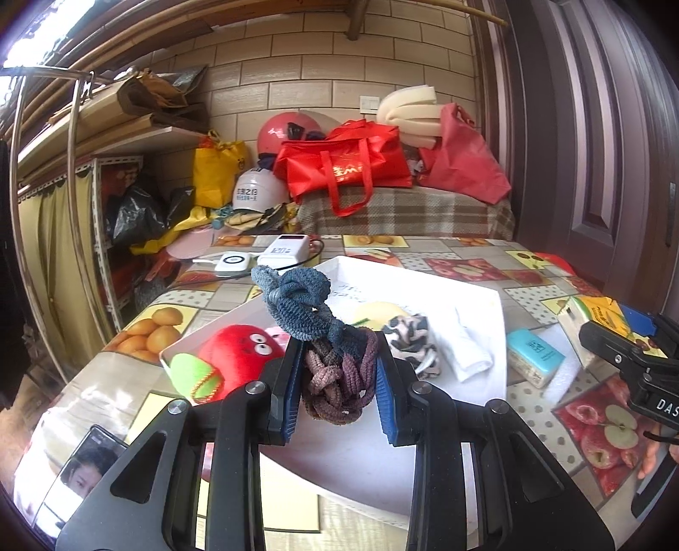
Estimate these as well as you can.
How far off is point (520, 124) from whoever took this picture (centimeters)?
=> 64.8
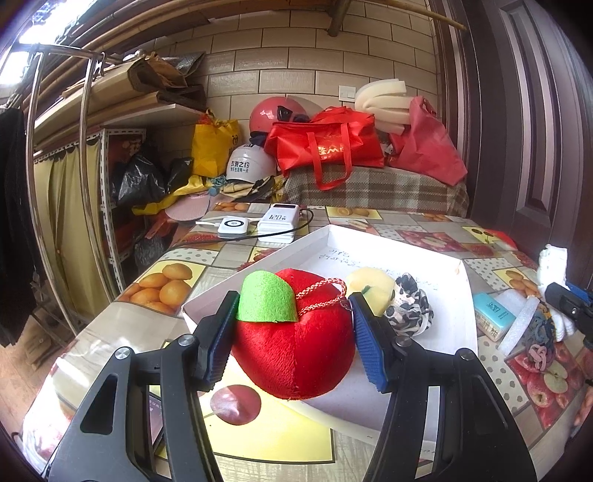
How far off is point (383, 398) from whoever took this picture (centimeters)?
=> 14.2
